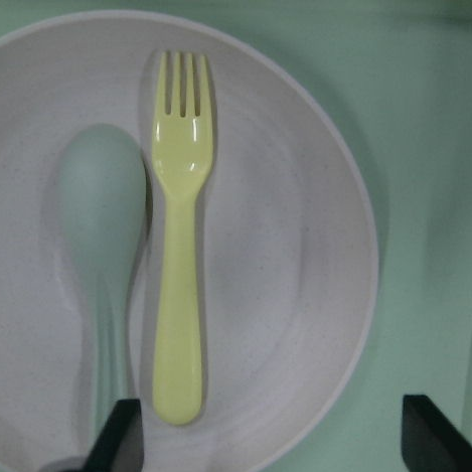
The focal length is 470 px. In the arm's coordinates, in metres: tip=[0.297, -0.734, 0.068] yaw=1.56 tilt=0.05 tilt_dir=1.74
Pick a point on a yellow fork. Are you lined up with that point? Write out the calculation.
Yellow fork: pixel (182, 130)
Going straight down, the gripper lands at: (255, 353)
Gap right in the image ≈ -0.029 m
Gap up in the image ≈ 0.102 m
Image right, in the arm's axes = (cos(yaw), sin(yaw)) = (cos(1.56), sin(1.56)) = (0.011, 1.000)
Image up, in the arm's axes = (-sin(yaw), cos(yaw)) = (-1.000, 0.011)
Move = gap right · image right + gap up · image up = -0.029 · (0.011, 1.000) + 0.102 · (-1.000, 0.011) = (-0.102, -0.028) m
Goal = tip + move = (0.297, -0.734) + (-0.102, -0.028) = (0.195, -0.762) m
Distance to move = √((-0.102)² + (-0.028)²) = 0.106 m
Lined up (within 0.02 m)? 0.106 ≥ 0.02, so no
